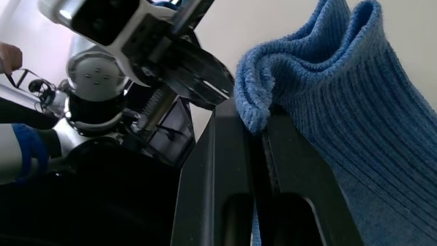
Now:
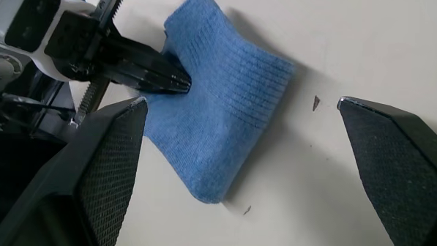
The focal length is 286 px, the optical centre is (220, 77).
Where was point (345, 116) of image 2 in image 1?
on the gripper
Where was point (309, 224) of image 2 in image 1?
out of view
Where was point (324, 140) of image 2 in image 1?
out of view
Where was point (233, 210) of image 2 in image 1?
out of view
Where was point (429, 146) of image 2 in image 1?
on the gripper
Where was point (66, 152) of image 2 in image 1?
on the gripper
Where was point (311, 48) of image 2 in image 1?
out of view
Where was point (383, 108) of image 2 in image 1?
on the gripper
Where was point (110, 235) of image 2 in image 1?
on the gripper
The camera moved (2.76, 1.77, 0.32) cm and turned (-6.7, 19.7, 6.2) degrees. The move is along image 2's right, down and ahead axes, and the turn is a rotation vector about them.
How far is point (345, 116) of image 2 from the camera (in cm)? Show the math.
Same point in image 1: it moves with the camera, so can't triangulate
Depth ≈ 9.9 cm
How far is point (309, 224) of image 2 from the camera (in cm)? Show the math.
Same point in image 1: out of view, so can't triangulate
Depth ≈ 11.6 cm
